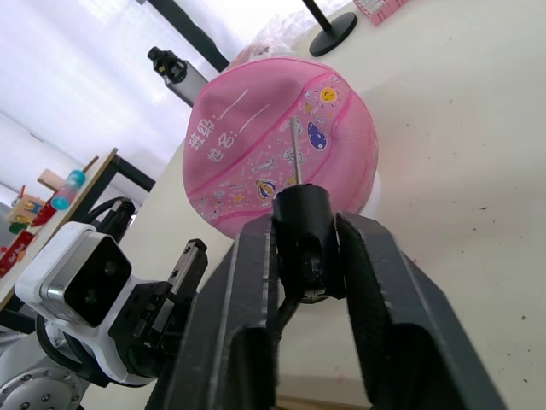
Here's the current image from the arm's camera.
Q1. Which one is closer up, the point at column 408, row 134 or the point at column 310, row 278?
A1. The point at column 310, row 278

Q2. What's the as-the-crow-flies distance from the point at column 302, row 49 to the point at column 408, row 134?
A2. 40.3 cm

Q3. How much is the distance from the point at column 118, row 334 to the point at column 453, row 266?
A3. 21.7 cm

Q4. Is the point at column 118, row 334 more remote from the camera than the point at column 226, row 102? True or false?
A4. False

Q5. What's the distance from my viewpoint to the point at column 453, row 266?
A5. 22.3 cm

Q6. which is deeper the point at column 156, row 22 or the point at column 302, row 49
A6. The point at column 156, row 22

